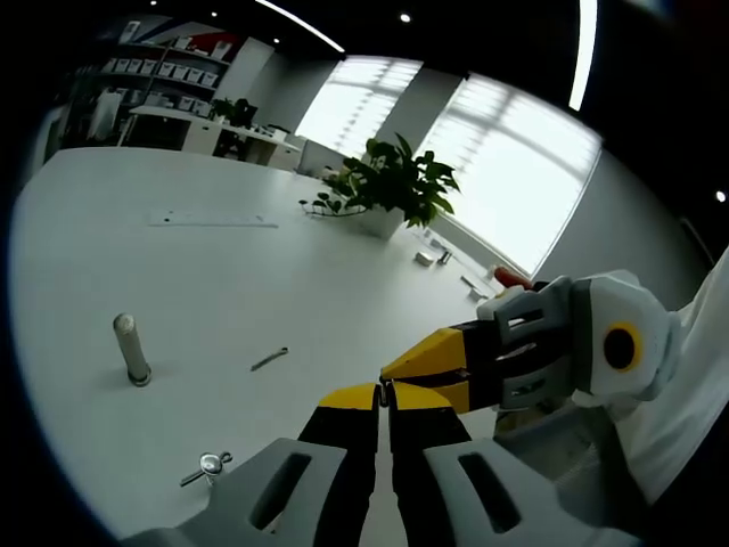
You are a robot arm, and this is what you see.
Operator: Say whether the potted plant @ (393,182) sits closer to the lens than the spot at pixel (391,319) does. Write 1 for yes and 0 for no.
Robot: 0
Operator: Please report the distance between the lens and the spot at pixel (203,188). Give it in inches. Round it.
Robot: 18
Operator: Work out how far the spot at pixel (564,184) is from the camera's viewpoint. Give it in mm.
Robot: 1738
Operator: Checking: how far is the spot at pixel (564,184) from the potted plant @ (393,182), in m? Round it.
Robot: 2.12
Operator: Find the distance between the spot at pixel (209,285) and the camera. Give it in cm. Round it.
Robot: 25
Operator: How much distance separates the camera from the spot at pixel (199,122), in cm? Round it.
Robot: 161
